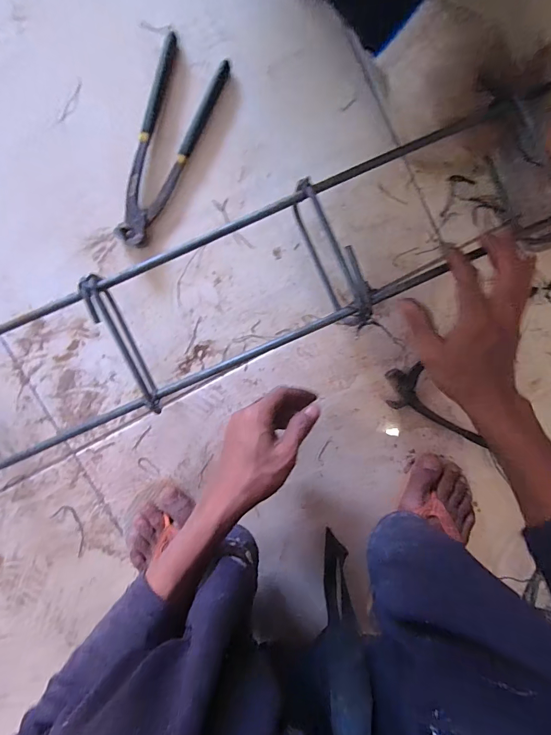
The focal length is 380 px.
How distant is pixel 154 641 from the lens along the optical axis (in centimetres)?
27.7

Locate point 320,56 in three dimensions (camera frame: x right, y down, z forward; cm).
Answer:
(4.7, -33.0, 40.5)

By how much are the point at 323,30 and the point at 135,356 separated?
398 mm

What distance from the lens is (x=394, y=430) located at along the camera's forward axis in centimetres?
46.7

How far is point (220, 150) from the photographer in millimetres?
416

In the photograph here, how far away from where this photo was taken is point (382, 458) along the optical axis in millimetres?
471

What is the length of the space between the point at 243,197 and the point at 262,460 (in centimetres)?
28.9

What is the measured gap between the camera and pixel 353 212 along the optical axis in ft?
1.423

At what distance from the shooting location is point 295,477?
473 millimetres

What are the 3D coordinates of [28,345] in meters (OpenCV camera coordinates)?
(-0.280, -0.025, 0.433)

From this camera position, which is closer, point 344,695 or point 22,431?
point 344,695

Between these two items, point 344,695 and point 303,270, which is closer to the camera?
point 344,695

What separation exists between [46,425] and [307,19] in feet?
1.735

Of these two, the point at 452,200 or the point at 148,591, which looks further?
the point at 452,200

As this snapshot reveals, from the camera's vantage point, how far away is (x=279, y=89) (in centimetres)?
41.1

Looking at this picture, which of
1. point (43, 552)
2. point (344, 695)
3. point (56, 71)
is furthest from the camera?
point (43, 552)

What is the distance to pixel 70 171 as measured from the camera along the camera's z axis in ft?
1.369

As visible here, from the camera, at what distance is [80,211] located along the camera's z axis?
0.421m

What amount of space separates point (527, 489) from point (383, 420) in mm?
166

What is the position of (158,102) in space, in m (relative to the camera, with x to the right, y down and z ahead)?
(-0.123, -0.280, 0.403)

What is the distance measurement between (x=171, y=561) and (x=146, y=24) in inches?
20.48

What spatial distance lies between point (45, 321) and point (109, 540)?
26.8 centimetres

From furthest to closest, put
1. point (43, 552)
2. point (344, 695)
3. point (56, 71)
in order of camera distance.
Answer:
point (43, 552), point (56, 71), point (344, 695)
